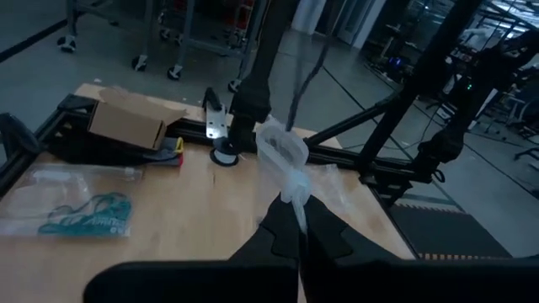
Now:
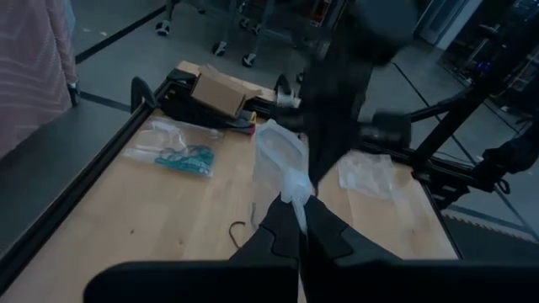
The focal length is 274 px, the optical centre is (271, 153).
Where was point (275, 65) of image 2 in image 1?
[204, 75]
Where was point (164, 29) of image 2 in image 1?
[69, 44]
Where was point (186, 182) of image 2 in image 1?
[92, 251]
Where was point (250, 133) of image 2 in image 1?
[178, 164]
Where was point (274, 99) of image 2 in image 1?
[203, 118]
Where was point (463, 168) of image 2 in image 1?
[403, 164]
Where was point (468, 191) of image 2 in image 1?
[411, 186]
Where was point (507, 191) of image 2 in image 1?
[442, 180]
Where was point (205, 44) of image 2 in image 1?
[122, 58]
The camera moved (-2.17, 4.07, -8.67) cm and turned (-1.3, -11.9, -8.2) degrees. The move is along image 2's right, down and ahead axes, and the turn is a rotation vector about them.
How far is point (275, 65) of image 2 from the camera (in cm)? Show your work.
Same point in image 1: (204, 75)
Lens distortion: small
Corrected for the turn = (204, 75) rotated by (1.3, 11.9, 8.2) degrees = (274, 66)
Shift in x = 274 − 275 = -1 px, too small to triangulate
Depth by eye ≈ 295.4 cm
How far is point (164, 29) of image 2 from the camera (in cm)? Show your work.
Same point in image 1: (69, 44)
Lens distortion: small
Corrected for the turn = (69, 44) rotated by (1.3, 11.9, 8.2) degrees = (160, 28)
Shift in x = 160 − 164 = -4 px, too small to triangulate
Depth by eye ≈ 261.4 cm
